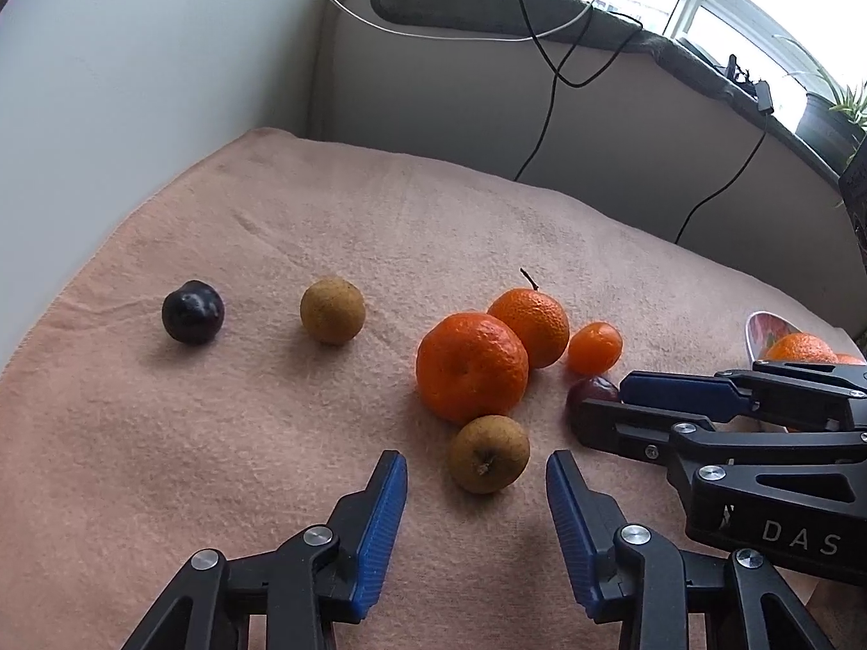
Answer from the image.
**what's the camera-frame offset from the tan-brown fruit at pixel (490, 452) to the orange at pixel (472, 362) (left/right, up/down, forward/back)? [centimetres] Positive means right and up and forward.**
-0.6, 2.8, 1.0

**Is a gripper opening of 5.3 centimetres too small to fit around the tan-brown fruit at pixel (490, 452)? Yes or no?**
no

